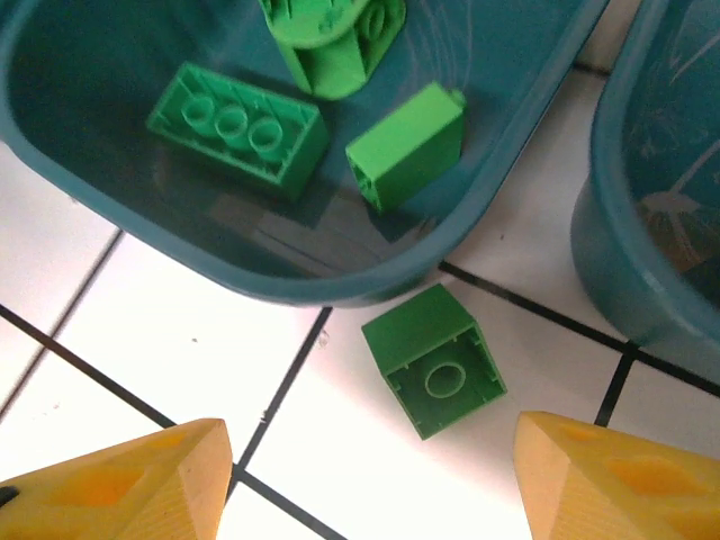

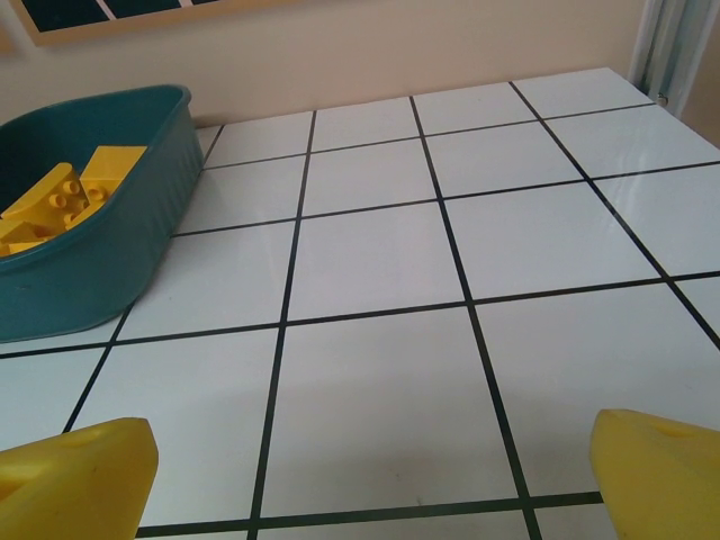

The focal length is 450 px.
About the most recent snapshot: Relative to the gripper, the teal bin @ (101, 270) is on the left.
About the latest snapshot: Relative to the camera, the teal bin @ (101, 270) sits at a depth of 24.0 centimetres.
